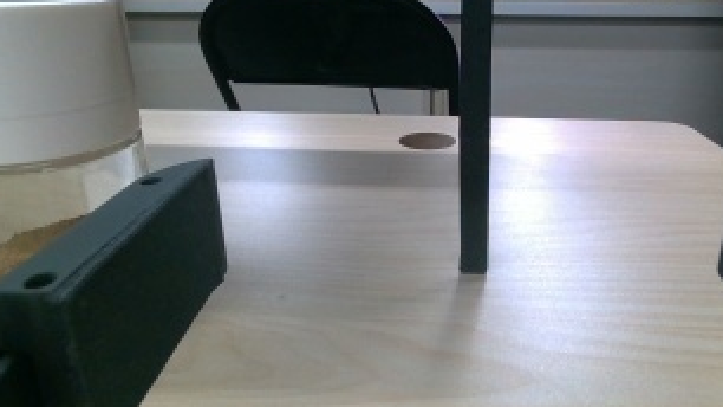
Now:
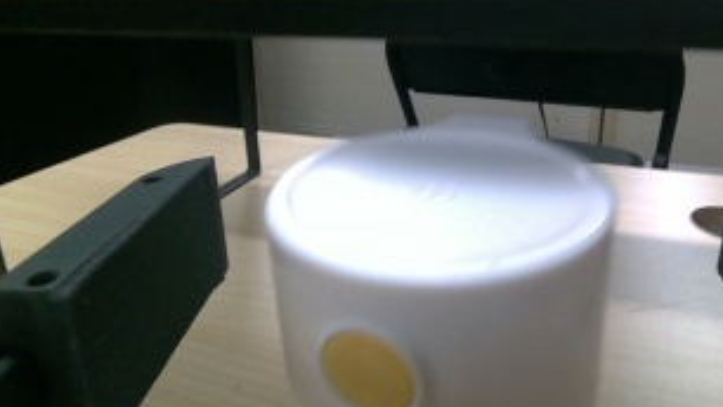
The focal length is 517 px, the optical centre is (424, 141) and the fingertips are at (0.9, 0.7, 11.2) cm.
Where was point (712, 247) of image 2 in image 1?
[411, 155]
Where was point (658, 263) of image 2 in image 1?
[369, 163]
